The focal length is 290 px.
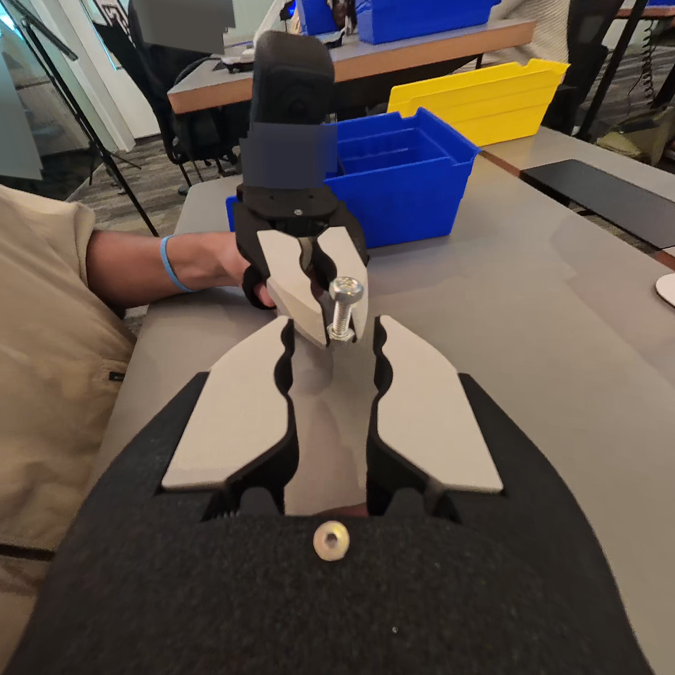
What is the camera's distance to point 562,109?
3.391ft

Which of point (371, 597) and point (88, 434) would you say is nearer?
point (371, 597)

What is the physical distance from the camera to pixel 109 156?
5.105 feet

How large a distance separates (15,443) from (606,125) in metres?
3.445

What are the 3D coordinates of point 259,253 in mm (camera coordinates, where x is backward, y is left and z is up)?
(-191, 52, 55)

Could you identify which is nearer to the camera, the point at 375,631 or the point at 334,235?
the point at 375,631

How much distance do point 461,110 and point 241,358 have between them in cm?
64.5

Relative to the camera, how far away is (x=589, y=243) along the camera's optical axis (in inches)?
13.76

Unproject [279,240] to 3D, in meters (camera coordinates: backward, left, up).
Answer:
(-0.201, 0.041, 0.067)

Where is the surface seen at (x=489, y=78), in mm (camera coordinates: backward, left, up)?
(-579, -297, 508)

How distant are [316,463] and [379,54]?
0.747m

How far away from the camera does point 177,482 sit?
61 millimetres

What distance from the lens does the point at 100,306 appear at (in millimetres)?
342

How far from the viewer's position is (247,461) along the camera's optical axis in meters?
0.065

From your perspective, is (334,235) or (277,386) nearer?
(277,386)

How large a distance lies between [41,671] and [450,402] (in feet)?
0.289

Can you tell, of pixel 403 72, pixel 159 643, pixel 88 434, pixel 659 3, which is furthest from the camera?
pixel 659 3

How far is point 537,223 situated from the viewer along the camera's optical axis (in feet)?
1.277

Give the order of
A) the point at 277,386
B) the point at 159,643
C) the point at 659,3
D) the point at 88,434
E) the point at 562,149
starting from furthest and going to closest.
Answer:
the point at 659,3, the point at 562,149, the point at 88,434, the point at 277,386, the point at 159,643

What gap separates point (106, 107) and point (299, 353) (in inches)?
205.54

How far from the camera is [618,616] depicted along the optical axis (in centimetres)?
4.4

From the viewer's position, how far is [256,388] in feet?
0.282

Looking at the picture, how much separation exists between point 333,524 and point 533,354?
0.273 metres
